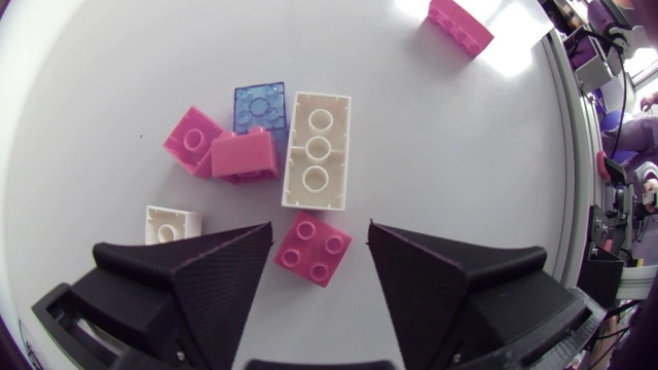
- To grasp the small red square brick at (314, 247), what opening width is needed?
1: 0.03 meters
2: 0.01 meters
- 1
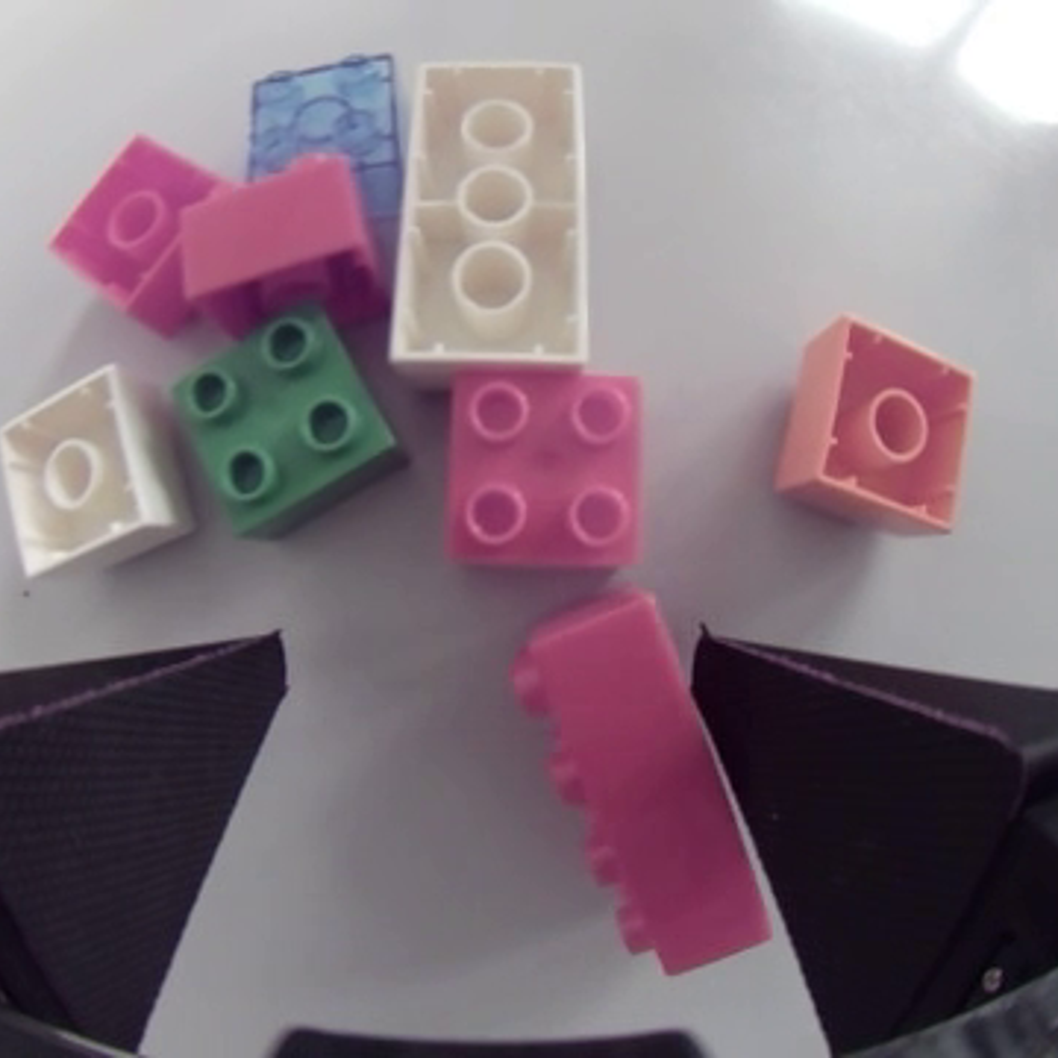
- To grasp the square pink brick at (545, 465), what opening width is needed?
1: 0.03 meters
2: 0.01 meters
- 1
